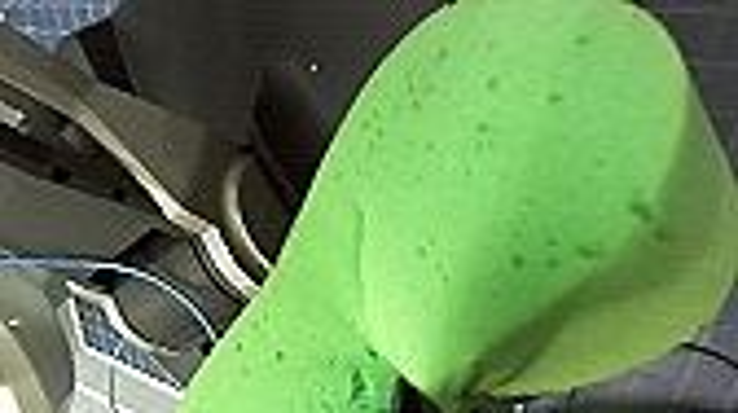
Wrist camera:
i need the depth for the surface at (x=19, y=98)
21.0 cm
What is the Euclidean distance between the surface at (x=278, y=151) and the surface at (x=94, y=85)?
11.7 cm
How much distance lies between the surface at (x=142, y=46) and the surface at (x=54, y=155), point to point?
24.4 cm
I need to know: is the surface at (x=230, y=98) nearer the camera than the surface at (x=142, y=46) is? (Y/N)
Y
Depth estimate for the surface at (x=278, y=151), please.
27.2 cm
